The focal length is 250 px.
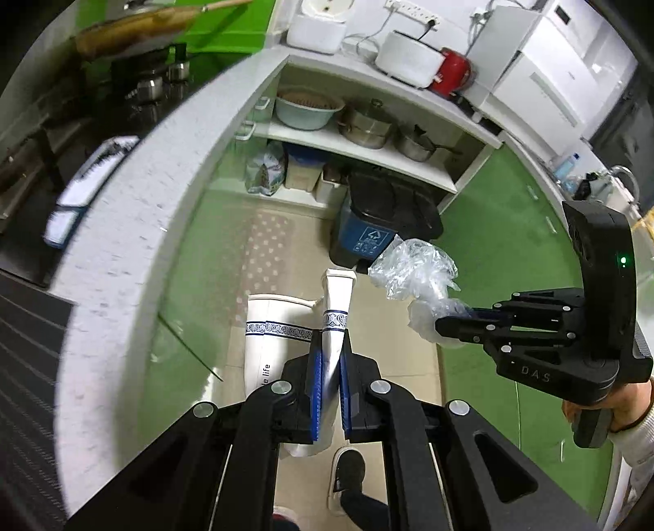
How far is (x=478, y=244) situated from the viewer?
3.013 ft

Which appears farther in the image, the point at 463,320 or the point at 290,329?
the point at 463,320

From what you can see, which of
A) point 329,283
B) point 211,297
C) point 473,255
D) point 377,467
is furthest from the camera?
point 473,255

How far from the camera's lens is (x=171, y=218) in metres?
0.17

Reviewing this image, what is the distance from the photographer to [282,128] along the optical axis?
893mm

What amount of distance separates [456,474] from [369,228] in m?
0.91

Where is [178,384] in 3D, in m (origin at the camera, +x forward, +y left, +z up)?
(0.240, 0.180, -0.128)

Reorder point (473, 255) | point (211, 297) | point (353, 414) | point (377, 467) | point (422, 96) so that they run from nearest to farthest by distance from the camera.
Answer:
point (353, 414)
point (211, 297)
point (422, 96)
point (377, 467)
point (473, 255)

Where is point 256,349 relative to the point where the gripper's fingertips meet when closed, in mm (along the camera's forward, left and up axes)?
(5, 41, -7)

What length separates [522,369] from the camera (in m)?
0.11

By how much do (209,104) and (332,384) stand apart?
37.0 cm

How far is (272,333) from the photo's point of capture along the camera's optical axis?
142 millimetres

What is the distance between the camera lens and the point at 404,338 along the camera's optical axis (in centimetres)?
107.9

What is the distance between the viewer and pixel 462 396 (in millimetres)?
861

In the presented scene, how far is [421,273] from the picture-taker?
19.6 cm

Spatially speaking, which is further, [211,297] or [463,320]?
[211,297]

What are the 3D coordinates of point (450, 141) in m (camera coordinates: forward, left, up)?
(1.076, -0.636, 0.710)

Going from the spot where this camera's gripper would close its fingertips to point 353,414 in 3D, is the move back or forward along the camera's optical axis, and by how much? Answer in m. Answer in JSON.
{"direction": "back", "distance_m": 0.062}

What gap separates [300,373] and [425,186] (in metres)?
1.19

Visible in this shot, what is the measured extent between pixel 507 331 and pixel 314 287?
3.150ft

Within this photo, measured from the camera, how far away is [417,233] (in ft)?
3.03

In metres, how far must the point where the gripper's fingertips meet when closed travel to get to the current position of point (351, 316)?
0.94

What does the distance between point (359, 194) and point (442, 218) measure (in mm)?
557

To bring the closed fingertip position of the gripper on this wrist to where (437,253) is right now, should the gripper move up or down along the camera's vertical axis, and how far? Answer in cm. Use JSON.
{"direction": "up", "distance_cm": 5.5}

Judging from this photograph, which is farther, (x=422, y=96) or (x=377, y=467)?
(x=377, y=467)

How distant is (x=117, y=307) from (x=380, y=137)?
1.11m

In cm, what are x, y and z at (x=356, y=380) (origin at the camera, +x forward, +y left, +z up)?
(8.3, -1.0, -3.7)
